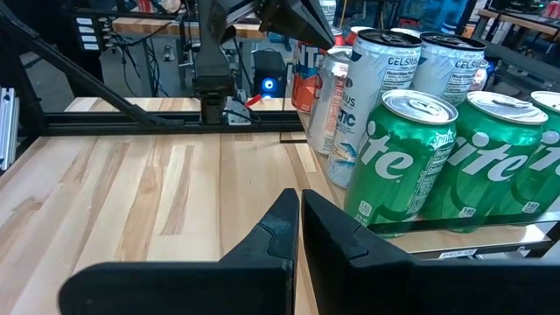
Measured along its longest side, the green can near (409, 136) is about 10.9 cm.
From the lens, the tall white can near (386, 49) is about 22.1 cm away.
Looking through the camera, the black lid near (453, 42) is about 23.9 cm away.
